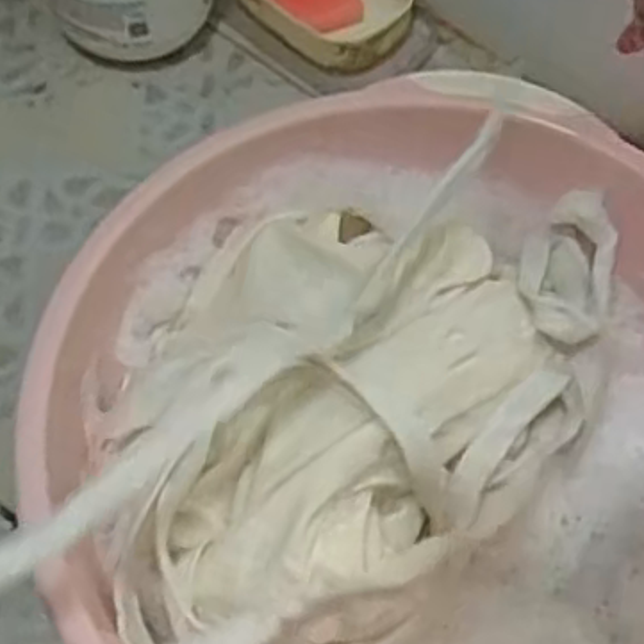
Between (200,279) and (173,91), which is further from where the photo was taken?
(173,91)

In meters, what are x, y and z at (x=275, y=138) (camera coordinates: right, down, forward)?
(-0.020, -0.081, 0.448)

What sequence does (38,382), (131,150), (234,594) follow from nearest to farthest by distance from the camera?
(234,594) < (38,382) < (131,150)

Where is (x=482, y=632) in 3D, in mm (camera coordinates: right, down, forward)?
(70, 135, 427)

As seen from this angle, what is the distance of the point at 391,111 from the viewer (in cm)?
45.4

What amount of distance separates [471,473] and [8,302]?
0.28 m

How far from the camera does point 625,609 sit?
0.44 meters

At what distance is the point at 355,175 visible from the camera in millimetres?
464

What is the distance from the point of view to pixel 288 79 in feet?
2.09

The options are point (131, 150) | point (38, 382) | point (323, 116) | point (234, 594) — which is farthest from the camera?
point (131, 150)

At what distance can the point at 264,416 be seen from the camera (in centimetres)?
40.0

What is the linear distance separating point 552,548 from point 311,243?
177mm

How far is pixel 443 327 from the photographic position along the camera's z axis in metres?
0.41

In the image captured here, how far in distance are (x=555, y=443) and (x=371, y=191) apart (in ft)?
0.47

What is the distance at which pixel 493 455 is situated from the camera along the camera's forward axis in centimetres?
40.8

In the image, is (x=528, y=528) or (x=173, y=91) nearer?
(x=528, y=528)

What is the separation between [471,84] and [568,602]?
237 mm

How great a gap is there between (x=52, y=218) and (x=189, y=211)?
162 mm

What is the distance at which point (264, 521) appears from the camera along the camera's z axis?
1.199 ft

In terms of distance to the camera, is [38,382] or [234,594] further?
[38,382]

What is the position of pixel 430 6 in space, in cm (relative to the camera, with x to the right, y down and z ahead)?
(7.0, -20.2, 65.0)

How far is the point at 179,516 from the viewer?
0.38m

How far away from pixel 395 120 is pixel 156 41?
0.21 metres
